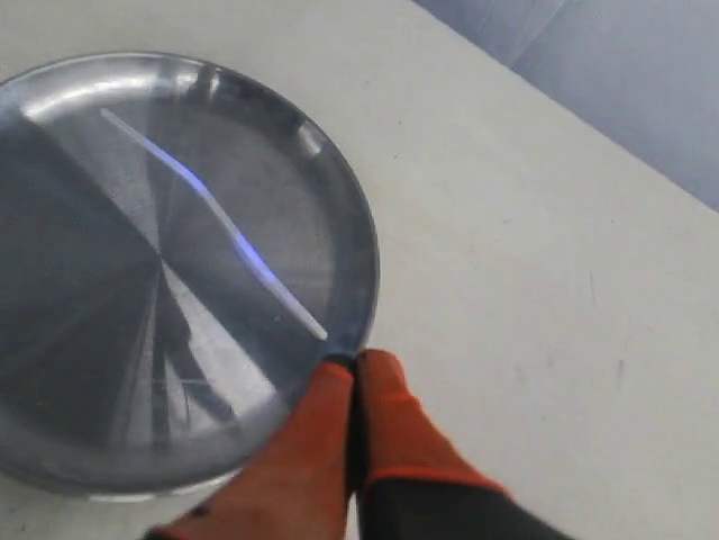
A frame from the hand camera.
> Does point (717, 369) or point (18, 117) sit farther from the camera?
point (717, 369)
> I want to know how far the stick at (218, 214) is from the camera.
approx. 346 millimetres
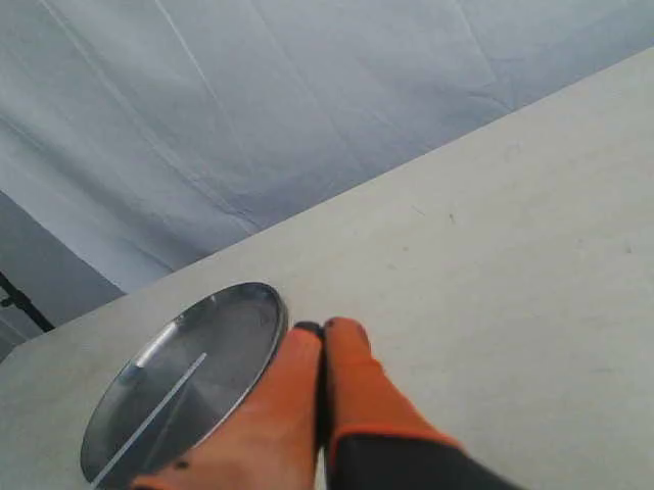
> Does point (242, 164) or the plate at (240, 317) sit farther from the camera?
point (242, 164)
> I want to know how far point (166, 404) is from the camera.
approx. 534 millimetres
